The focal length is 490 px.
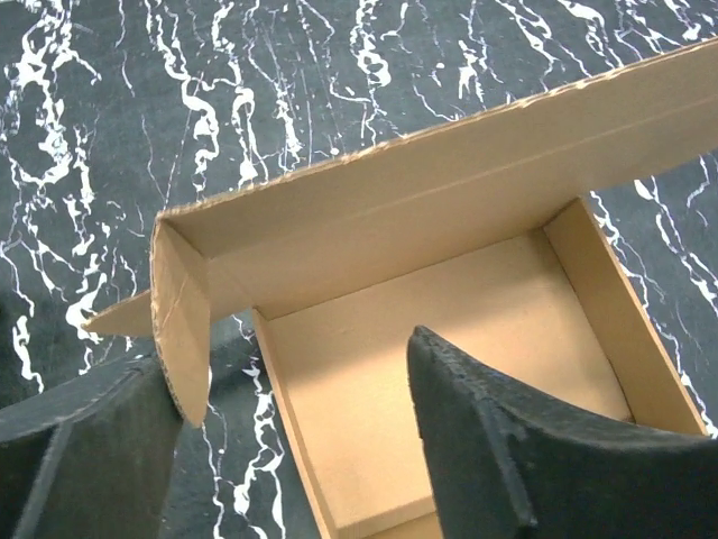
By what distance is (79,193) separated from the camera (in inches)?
16.02

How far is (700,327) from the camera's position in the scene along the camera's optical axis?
42.5 cm

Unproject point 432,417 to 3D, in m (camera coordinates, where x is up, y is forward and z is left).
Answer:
(-0.036, 0.122, -0.018)

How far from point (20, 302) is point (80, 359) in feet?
0.243

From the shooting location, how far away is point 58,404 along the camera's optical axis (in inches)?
3.07

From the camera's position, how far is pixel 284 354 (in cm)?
38.7

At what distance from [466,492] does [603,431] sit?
36 mm

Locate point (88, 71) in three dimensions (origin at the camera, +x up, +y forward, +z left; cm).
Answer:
(19.1, 44.0, 26.0)

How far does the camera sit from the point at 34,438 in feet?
0.196

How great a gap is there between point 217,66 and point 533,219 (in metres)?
0.317

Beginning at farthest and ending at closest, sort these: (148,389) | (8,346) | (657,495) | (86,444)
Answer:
1. (8,346)
2. (148,389)
3. (86,444)
4. (657,495)

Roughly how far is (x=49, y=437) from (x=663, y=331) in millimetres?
462

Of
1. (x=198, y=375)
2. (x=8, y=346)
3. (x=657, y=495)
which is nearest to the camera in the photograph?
(x=657, y=495)

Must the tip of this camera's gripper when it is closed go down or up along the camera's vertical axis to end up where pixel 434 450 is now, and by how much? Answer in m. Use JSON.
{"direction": "down", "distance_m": 0.025}

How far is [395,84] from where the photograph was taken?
463 millimetres

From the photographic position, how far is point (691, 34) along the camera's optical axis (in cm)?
50.6

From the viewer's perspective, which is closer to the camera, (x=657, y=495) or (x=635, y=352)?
(x=657, y=495)

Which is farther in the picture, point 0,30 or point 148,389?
point 0,30

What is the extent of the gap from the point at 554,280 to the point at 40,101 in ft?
1.616

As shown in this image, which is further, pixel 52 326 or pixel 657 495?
pixel 52 326

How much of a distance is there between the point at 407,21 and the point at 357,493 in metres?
0.431

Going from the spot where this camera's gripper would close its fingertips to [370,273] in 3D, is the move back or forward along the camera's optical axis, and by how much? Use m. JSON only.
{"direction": "forward", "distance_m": 0.203}

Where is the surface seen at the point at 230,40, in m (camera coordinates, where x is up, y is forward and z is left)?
(0.222, 0.462, 0.125)

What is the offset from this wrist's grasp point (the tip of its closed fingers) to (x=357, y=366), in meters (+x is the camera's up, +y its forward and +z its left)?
(-0.058, 0.242, -0.017)

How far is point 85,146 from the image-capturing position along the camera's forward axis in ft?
1.376

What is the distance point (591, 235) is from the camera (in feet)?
1.233

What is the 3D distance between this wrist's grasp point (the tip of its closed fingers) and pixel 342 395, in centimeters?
24.8
